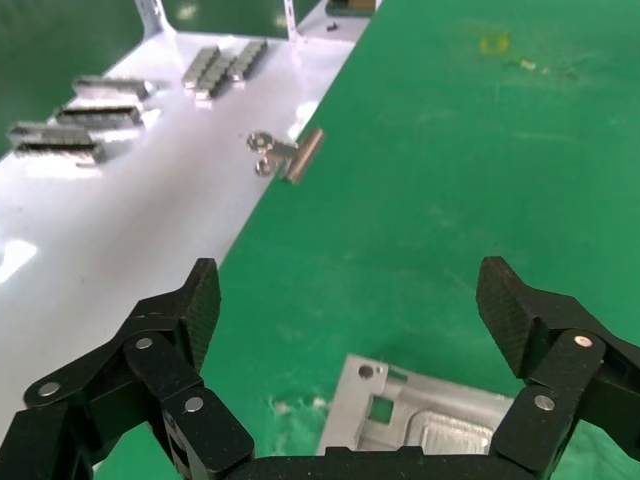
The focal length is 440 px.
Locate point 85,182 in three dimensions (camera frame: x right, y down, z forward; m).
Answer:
(-0.280, -0.069, 0.515)

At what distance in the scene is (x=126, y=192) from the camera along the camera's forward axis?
19.54 inches

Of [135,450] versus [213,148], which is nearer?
[135,450]

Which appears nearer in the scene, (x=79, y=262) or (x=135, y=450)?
(x=135, y=450)

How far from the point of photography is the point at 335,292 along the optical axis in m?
0.301

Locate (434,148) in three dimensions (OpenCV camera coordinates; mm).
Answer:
(99, -79, 378)

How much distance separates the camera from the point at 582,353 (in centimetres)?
10.1

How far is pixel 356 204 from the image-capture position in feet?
1.144

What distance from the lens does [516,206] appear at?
1.078ft

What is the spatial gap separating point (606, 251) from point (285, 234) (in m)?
0.227

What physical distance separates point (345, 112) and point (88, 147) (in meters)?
0.330

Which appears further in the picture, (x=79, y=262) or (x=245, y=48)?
(x=245, y=48)

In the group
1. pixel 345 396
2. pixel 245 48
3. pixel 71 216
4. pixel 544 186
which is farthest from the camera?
pixel 245 48

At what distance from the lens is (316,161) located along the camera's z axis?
386 mm

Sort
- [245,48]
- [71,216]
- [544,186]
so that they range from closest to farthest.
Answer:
[544,186] < [71,216] < [245,48]

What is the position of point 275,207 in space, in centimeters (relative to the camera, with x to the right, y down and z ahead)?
(-3.7, -2.7, 35.8)

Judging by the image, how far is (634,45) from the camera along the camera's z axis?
1.431 ft

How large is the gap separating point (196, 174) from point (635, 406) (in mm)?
478

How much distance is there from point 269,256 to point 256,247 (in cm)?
1.4

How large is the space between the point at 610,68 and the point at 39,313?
0.592 m

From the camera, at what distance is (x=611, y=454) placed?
0.729 feet

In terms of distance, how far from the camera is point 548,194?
0.332 meters

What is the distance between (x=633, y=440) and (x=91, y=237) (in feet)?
1.574
